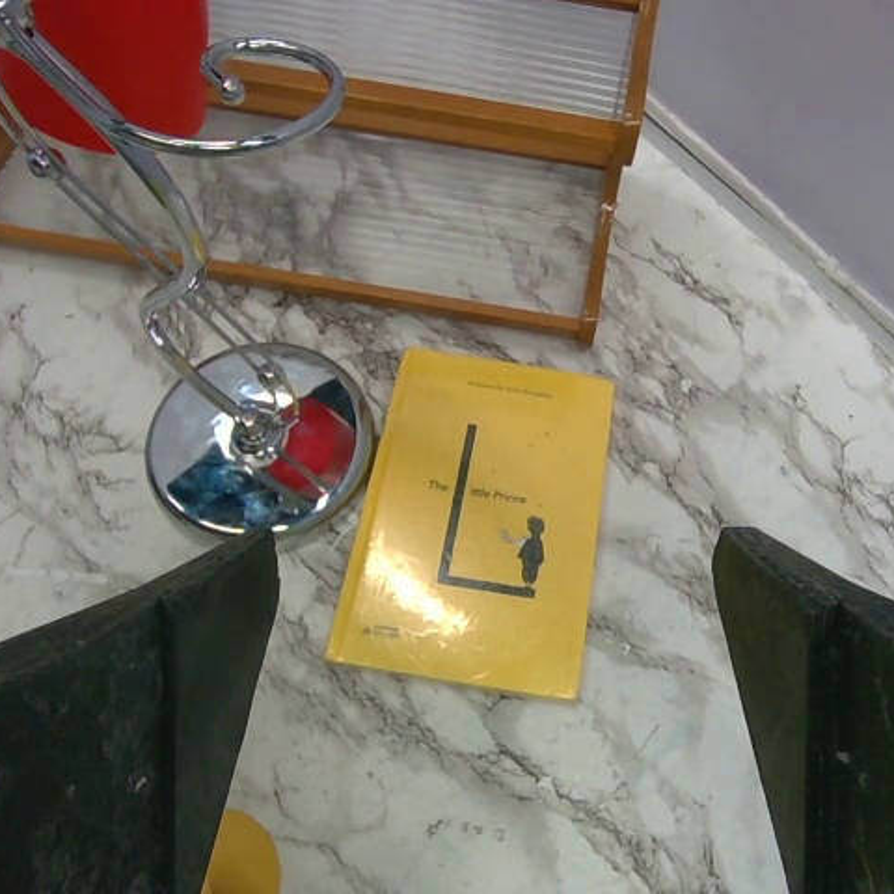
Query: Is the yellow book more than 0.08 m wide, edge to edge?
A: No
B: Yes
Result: B
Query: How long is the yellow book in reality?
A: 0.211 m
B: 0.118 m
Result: A
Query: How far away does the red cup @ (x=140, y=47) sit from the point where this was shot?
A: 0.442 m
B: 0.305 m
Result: B
